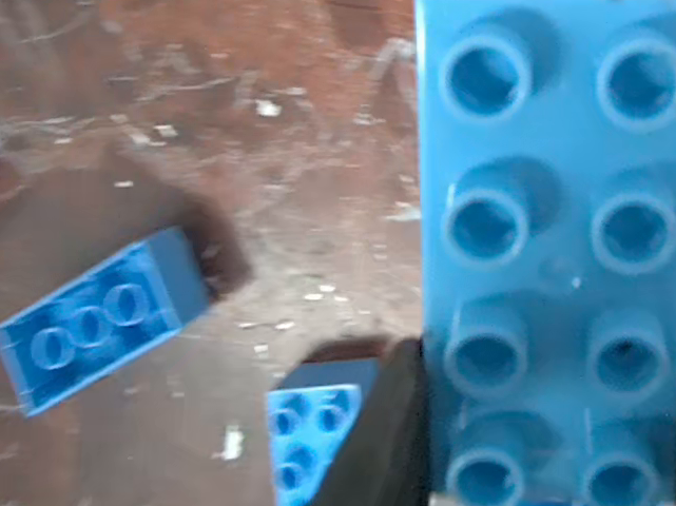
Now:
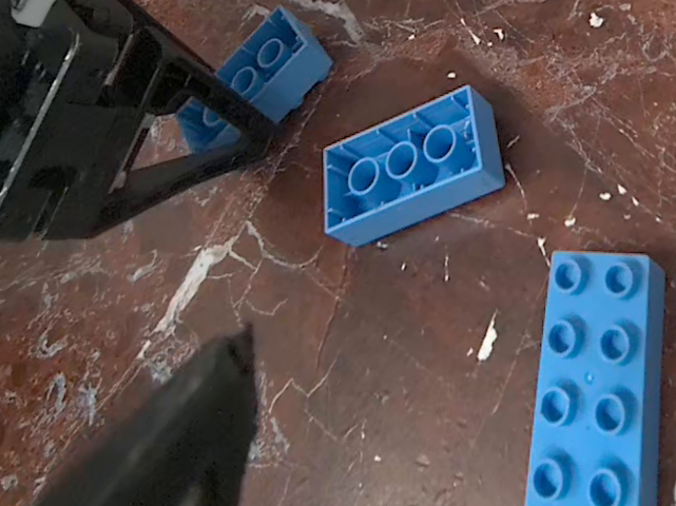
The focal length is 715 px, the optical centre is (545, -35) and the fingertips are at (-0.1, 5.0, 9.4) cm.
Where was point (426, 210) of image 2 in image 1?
[131, 359]
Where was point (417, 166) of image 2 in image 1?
[109, 331]
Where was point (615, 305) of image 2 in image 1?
[327, 442]
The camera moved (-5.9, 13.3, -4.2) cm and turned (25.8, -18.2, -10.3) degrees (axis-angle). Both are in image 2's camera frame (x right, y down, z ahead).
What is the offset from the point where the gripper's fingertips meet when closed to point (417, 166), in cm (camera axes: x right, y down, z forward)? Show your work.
Match in image 1: (109, 331)
Lens distortion: small
Corrected for the turn = (109, 331) rotated by (-25.8, 18.2, 10.3) degrees = (184, 671)
Shift in y = 671 - 166 = 505 px
Pixels from centre = 671 - (-35) = 706 px
Depth = (focal length × move down - pixels from centre × move ahead) / shift = (715 × 13.3 - 706 × (-4.2)) / 505 = (9509.5 - (-2965.2)) / 505 = 12474.7 / 505 = 24.7 cm
Right of the camera ≈ -4.4 cm
Down from the camera ≈ 6.5 cm
Offset = (right, down, depth) - fingertips = (-4.4, 6.5, 24.7) - (-0.1, 5.0, 9.4) = (-4.3, 1.5, 15.3) cm
Is that point where the fingertips would close? no
